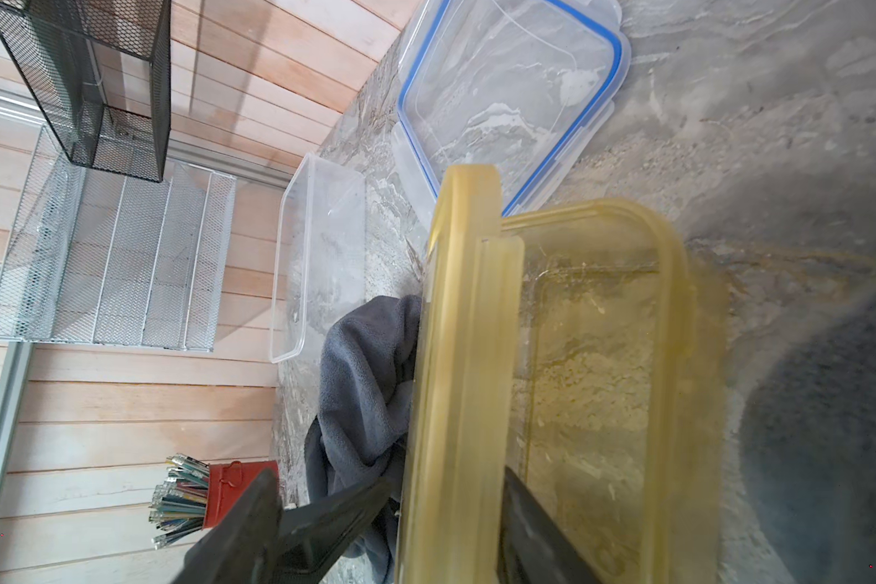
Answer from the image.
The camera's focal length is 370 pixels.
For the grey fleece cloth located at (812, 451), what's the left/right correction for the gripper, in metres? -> right by 0.144 m
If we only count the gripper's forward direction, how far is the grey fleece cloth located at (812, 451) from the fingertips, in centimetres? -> approximately 2.7 cm
